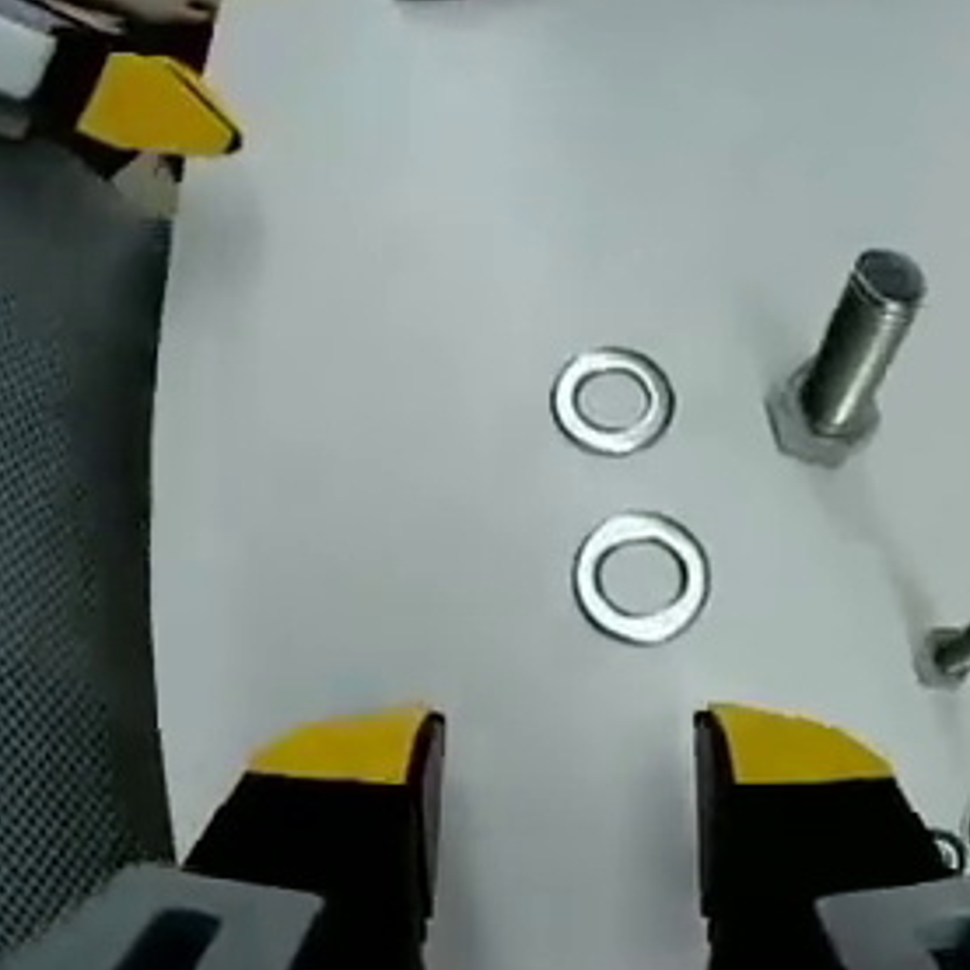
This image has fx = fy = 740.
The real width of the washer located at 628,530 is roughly three centimetres.
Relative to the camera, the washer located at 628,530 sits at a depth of nineteen centimetres.
